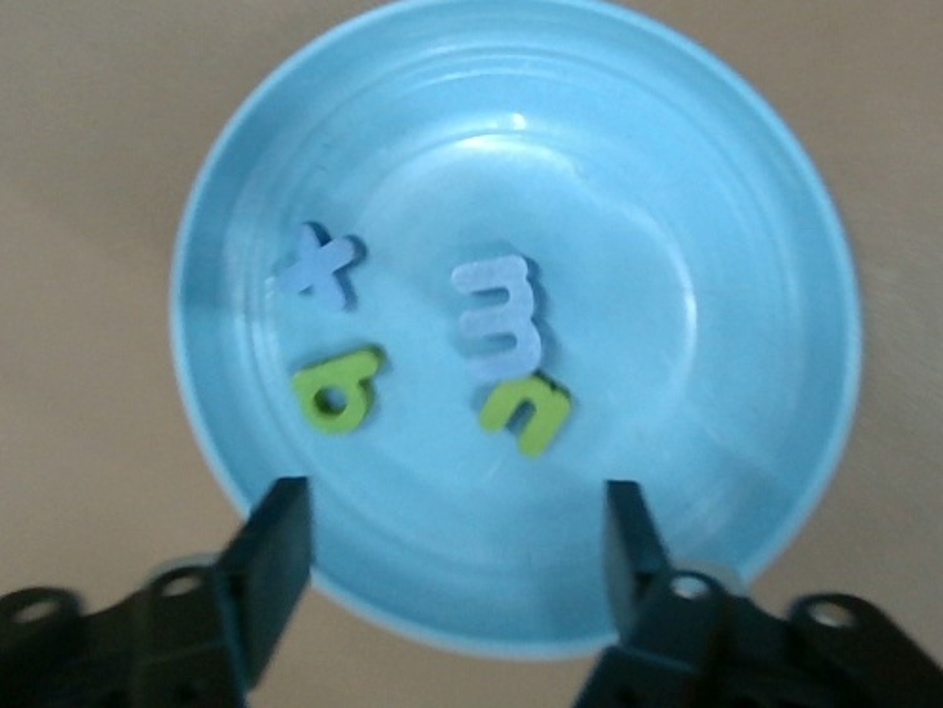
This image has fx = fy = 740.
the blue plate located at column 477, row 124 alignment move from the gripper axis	right by 3 millimeters; up by 98 millimeters
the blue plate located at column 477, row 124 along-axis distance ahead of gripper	65 millimeters
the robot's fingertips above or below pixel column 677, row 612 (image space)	above
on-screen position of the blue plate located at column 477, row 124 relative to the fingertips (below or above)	above
